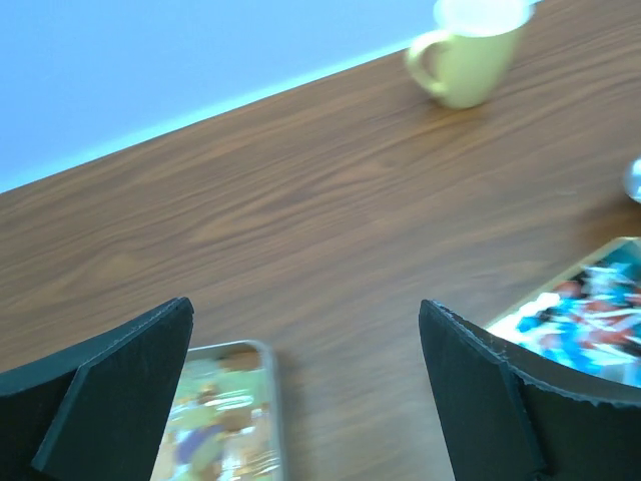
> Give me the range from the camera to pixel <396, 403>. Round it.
I'd say 32 cm.
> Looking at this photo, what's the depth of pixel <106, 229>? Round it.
About 43 cm.
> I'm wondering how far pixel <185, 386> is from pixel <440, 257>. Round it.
Roughly 26 cm in a straight line.
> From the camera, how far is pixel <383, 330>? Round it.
I'd say 35 cm.
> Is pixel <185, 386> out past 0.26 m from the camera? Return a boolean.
True
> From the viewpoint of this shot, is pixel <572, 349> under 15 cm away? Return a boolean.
False
